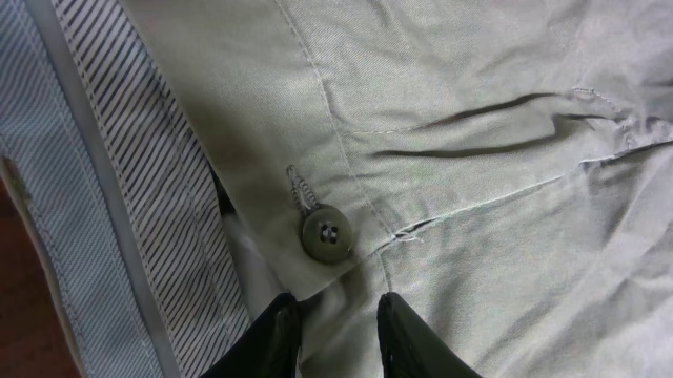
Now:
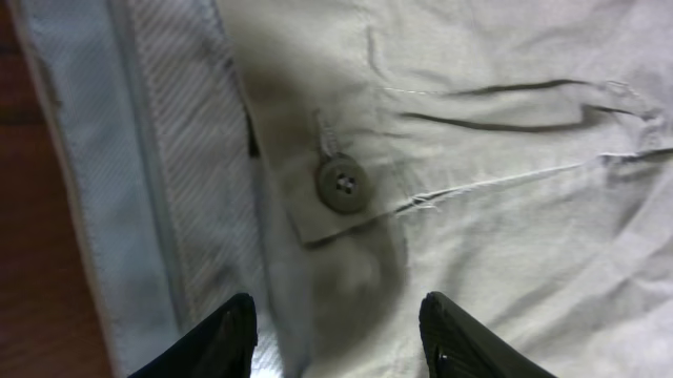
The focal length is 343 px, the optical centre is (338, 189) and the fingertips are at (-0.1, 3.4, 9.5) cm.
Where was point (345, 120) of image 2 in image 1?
[318, 171]
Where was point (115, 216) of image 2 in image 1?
[94, 296]
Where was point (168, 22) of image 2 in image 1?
[127, 103]
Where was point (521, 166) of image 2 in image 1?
[501, 187]
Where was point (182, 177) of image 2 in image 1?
[156, 248]
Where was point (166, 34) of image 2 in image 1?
[126, 114]
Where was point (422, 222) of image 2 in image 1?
[404, 254]
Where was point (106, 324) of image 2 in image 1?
out of view
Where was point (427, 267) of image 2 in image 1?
[414, 298]
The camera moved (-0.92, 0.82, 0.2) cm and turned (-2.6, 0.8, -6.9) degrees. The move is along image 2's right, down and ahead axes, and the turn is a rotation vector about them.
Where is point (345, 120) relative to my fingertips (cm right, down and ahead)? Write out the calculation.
Match in image 1: (318, 171)
Lens distortion: small
With the camera's turn undone = (318, 171) rotated by (2.6, -0.8, 6.9) degrees = (316, 153)
Parallax in y = 153 − 120 = 33 px
Pixels from centre = 153 − 189 = -36 px
Depth = (focal length × move down − pixels from centre × move ahead) ÷ parallax = (343 × 0.82 − (-36) × 0.2) ÷ 33 = (281.26 − (-7.2)) ÷ 33 = 288.46 ÷ 33 = 8.7 cm
Right of the camera = (x − centre x) × depth ÷ focal length = (345 − 338) × 8.7 ÷ 343 = 0.2 cm
Down from the camera = (y − centre y) × depth ÷ focal length = (120 − 189) × 8.7 ÷ 343 = -1.8 cm
From the fingertips = (right, down, depth) − fingertips = (0.2, -1.8, 8.7) − (-0.1, 3.4, 9.5) = (0.3, -5.2, -0.8) cm
Between the fingers? no
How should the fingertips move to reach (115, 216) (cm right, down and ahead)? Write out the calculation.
Match in image 1: (94, 296)
Lens distortion: small
With the camera's turn undone = (94, 296) rotated by (2.6, -0.8, 6.9) degrees = (79, 250)
Parallax in x = 79 − 115 = -36 px
Pixels from centre = 79 − 338 = -259 px
Depth = (focal length × move right − pixels from centre × move ahead) ÷ parallax = (343 × (-0.92) − (-259) × 0.2) ÷ (-36) = (-315.56 − (-51.8)) ÷ (-36) = -263.76 ÷ (-36) = 7.3 cm
Right of the camera = (x − centre x) × depth ÷ focal length = (115 − 338) × 7.3 ÷ 343 = -4.7 cm
Down from the camera = (y − centre y) × depth ÷ focal length = (216 − 189) × 7.3 ÷ 343 = 0.6 cm
From the fingertips = (right, down, depth) − fingertips = (-4.7, 0.6, 7.3) − (-0.1, 3.4, 9.5) = (-4.6, -2.8, -2.2) cm
Between the fingers? no
